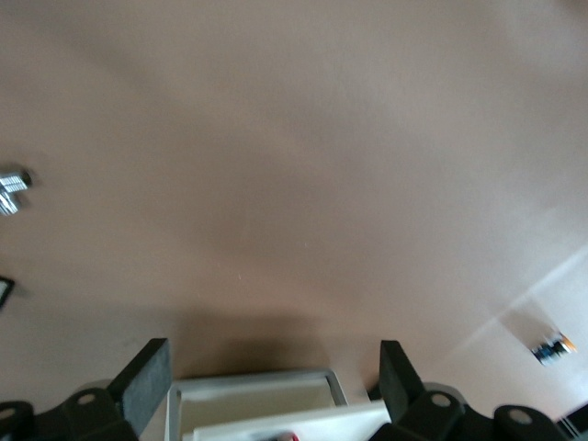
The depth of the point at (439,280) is 574 millimetres.
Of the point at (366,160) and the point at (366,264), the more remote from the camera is the point at (366,264).
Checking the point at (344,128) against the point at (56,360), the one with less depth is the point at (344,128).
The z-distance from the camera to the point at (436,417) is 97 millimetres.
